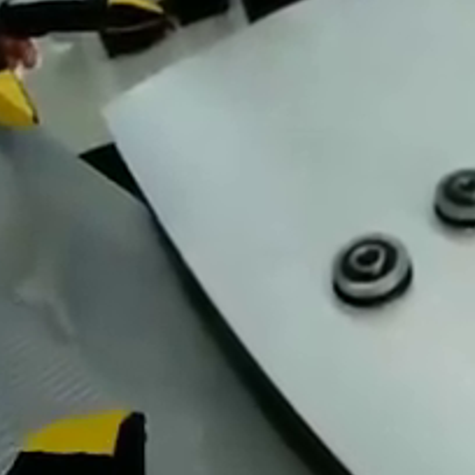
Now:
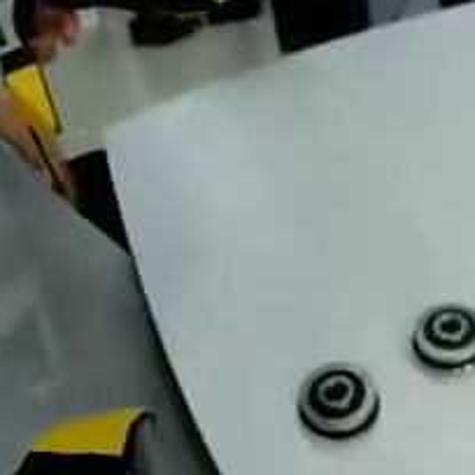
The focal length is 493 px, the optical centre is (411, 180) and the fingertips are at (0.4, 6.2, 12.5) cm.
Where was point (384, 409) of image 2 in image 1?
[416, 271]
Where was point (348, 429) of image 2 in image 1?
[382, 294]
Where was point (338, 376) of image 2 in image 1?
[368, 244]
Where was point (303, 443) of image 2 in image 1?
[339, 315]
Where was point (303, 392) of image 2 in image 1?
[335, 264]
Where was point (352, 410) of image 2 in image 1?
[385, 274]
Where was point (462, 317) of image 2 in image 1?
out of view
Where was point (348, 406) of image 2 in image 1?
[380, 270]
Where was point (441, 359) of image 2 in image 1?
[463, 218]
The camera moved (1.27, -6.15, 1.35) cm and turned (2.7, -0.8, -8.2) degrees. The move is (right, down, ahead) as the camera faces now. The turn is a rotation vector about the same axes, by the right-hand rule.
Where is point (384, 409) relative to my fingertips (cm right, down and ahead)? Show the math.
In image 1: (416, 271)
Lens distortion: too large to triangulate
Depth by eye ≈ 25.1 cm
Right of the camera ≈ -1.5 cm
Down from the camera ≈ 12.6 cm
From the fingertips = (right, down, depth) − fingertips = (-1.5, 12.6, 25.1) − (0.4, 6.2, 12.5) = (-1.9, 6.4, 12.6) cm
If I closed now, would that point be between the fingertips? no
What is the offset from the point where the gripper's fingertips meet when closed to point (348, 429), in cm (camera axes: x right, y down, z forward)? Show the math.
In image 1: (382, 294)
Lens distortion: too large to triangulate
Depth by eye ≈ 22.8 cm
Right of the camera ≈ -3.2 cm
Down from the camera ≈ 12.7 cm
From the fingertips = (right, down, depth) − fingertips = (-3.2, 12.7, 22.8) − (0.4, 6.2, 12.5) = (-3.6, 6.5, 10.3) cm
If I closed now, would that point be between the fingertips? no
